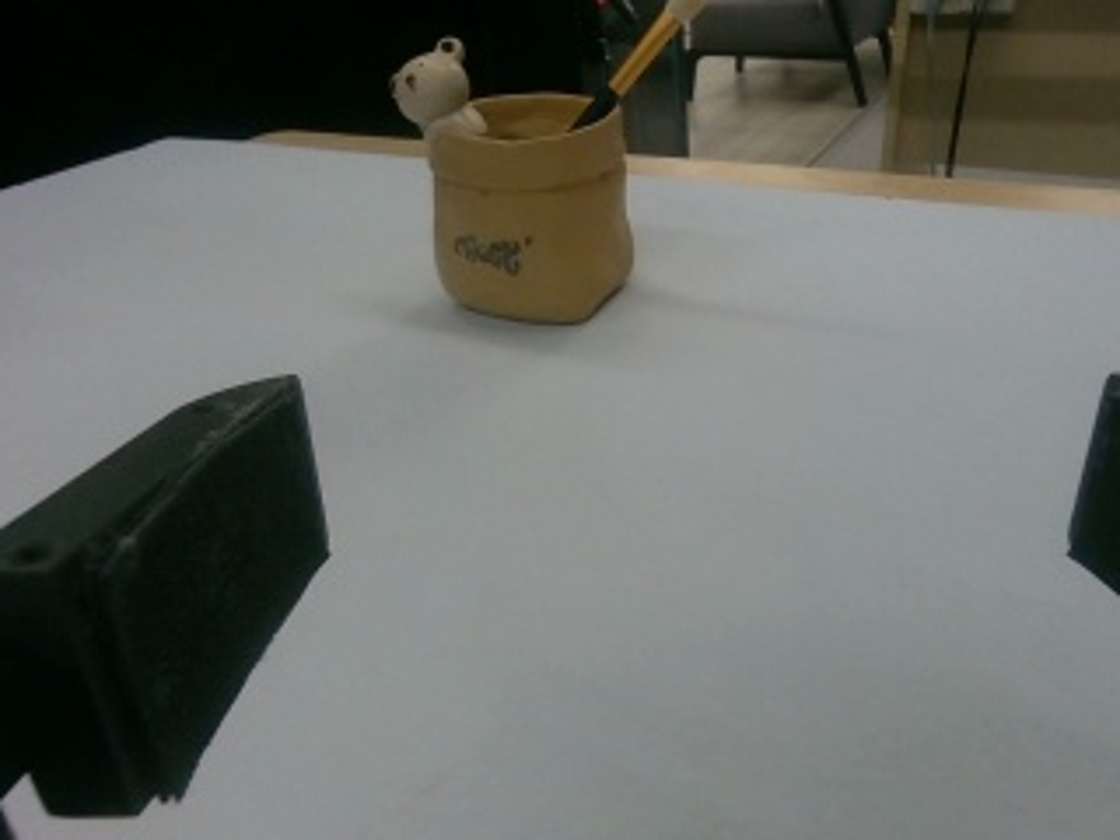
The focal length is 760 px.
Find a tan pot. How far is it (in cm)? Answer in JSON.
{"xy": [533, 236], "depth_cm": 29.3}
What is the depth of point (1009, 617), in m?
0.18
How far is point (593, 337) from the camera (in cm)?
30.6
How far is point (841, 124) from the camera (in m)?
2.95
